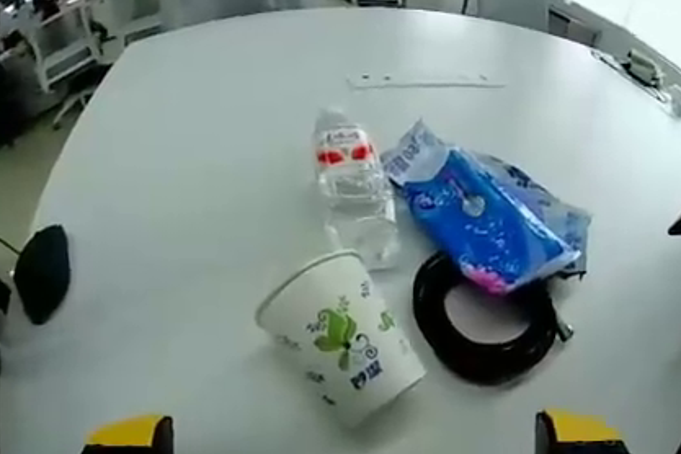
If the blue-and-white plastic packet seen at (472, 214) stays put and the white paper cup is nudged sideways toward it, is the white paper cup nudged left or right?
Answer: right
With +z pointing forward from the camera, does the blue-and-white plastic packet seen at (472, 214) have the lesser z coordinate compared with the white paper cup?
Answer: no
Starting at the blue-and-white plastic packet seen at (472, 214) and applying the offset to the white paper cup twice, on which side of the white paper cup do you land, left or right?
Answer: left
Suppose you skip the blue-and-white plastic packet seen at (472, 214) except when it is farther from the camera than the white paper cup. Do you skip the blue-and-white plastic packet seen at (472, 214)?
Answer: no
